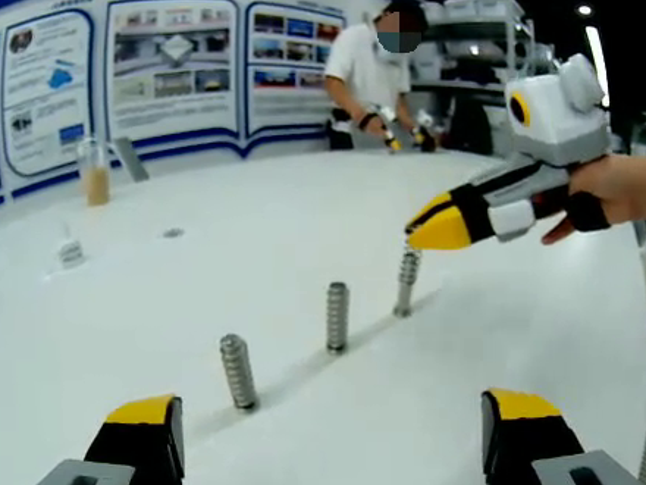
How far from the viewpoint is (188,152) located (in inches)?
78.53

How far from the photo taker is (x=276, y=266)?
0.357m

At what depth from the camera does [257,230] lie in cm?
46.4

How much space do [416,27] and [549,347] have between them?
56.79 inches

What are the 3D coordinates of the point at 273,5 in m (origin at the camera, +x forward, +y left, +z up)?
(1.897, 0.386, 1.853)

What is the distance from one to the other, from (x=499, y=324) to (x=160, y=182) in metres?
0.899

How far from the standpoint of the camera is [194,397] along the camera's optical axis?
0.181 meters

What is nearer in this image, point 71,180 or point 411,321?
point 411,321

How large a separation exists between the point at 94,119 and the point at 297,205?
1.822 meters

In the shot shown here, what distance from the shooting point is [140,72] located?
155.6 centimetres

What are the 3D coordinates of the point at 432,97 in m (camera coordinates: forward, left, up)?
(3.021, -1.194, 1.598)

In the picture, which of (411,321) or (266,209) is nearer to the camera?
(411,321)

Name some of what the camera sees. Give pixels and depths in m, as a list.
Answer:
- pins [335,316]: 0.216 m

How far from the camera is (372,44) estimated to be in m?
1.293

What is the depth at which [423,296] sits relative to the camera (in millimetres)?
299

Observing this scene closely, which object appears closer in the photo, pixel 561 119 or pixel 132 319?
pixel 561 119

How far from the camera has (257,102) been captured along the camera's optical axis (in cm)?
216.8

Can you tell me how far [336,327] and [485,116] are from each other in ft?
8.238
